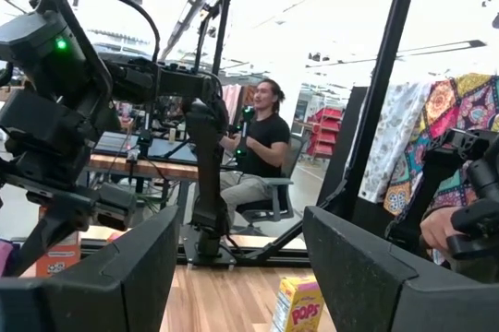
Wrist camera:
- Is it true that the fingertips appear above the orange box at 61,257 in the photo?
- Yes
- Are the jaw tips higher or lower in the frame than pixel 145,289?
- Higher
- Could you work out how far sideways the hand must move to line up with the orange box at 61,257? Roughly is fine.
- Left by 7 in
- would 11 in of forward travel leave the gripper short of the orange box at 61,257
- No
